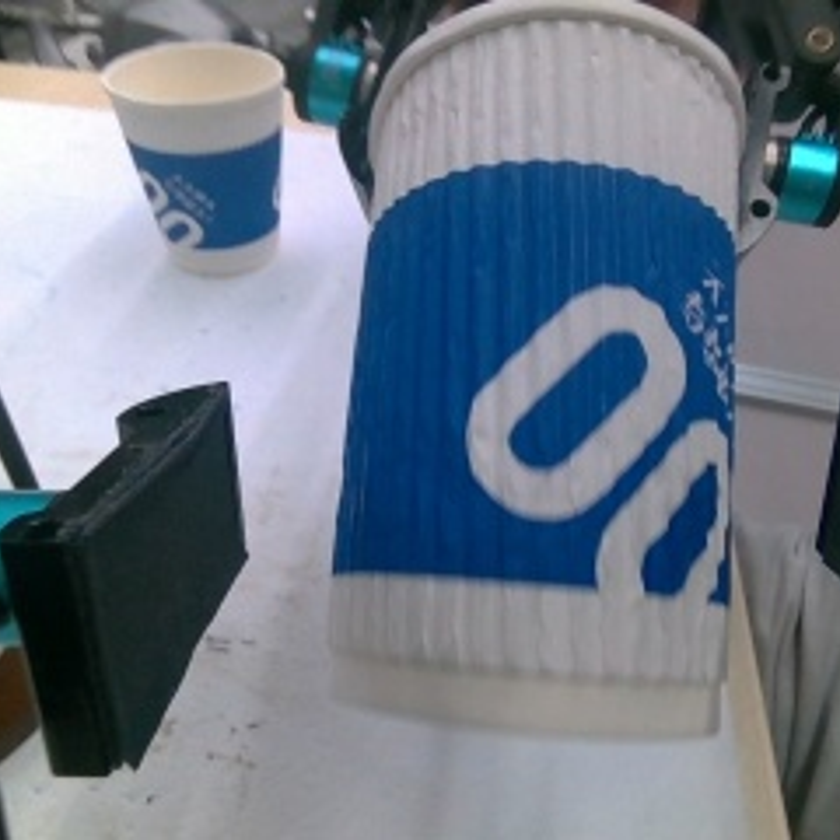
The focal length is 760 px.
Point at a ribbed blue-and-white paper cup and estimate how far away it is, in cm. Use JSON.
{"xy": [530, 551], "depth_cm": 8.1}
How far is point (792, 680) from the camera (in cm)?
33.7
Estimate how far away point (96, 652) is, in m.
0.068
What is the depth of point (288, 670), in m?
0.236
